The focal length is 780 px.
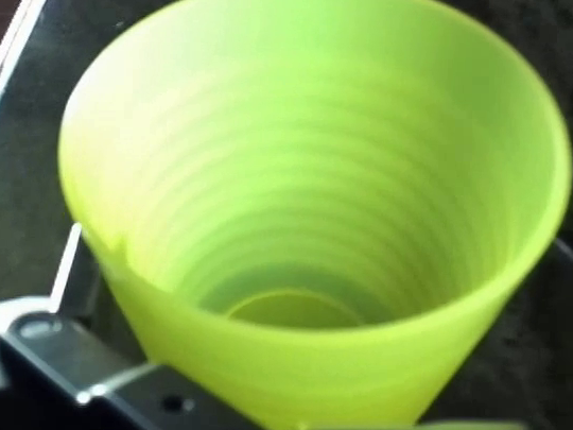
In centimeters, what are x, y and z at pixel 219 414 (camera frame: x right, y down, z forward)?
(-0.8, 2.3, 9.2)

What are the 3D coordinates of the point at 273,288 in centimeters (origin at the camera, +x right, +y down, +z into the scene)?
(-0.4, 1.8, 19.7)

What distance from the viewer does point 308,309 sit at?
197mm

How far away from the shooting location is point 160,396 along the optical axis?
0.307ft

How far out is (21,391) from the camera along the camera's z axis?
106mm

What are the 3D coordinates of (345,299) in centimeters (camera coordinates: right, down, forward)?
(1.4, 2.1, 19.6)

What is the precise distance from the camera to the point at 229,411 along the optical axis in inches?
3.64

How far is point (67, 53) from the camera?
261 millimetres

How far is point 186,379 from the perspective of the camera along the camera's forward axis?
0.317 ft

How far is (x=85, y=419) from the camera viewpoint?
9.2 centimetres

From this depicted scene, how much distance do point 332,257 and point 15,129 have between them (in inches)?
4.49

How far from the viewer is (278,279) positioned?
0.643 feet

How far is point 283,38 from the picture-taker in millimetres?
161
